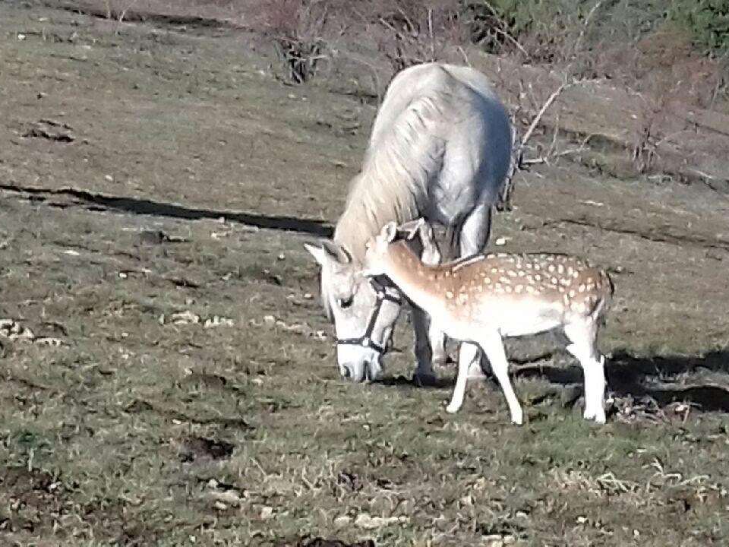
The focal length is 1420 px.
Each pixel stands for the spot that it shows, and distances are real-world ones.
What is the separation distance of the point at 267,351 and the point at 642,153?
2390 cm

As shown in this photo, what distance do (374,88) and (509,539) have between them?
30084 mm

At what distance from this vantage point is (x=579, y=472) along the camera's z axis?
6605 mm

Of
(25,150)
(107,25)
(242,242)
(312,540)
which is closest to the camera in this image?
(312,540)

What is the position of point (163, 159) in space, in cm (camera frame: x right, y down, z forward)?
(-293, -167, 2075)

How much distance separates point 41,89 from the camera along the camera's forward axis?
25.0 metres

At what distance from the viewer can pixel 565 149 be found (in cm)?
3116

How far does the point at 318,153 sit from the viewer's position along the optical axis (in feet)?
80.9

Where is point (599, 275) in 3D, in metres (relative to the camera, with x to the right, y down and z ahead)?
(1.23, 0.01, 7.39)

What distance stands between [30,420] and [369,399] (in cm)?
187

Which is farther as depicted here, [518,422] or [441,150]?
[441,150]

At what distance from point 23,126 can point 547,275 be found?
14.8 m

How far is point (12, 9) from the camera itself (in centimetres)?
3567

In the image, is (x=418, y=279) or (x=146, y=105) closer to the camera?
(x=418, y=279)

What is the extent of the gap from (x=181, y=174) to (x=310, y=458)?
531 inches

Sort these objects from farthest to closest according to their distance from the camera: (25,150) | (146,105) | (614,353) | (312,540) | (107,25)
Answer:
(107,25) > (146,105) > (25,150) > (614,353) > (312,540)

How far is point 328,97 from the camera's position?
32.7m

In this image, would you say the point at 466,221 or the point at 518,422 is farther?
the point at 466,221

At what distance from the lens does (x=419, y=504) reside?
612cm

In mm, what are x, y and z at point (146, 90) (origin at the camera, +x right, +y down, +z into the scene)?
(-4341, -3648, 28318)

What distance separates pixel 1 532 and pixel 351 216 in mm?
3203

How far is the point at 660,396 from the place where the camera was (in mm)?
8900

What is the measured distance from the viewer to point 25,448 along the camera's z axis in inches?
256
